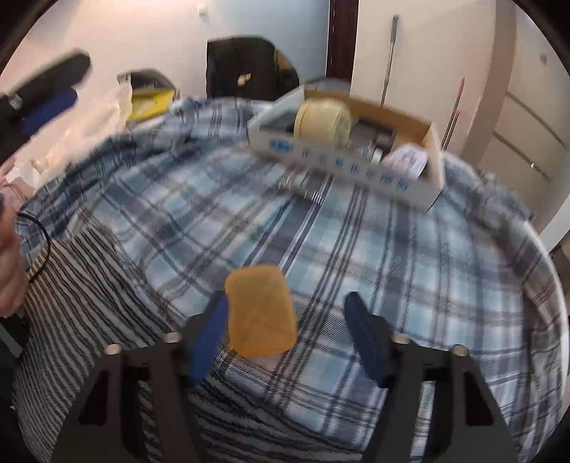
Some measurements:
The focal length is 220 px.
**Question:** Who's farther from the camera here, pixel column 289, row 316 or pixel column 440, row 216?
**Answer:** The farther one is pixel column 440, row 216.

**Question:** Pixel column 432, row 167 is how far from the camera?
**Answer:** Its depth is about 223 millimeters.

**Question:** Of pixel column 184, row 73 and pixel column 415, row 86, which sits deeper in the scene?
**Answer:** Farther: pixel column 184, row 73

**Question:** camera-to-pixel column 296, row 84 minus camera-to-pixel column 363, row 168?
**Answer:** Around 952 millimeters deeper.

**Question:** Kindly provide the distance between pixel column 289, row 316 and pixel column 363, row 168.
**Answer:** approx 168 millimeters

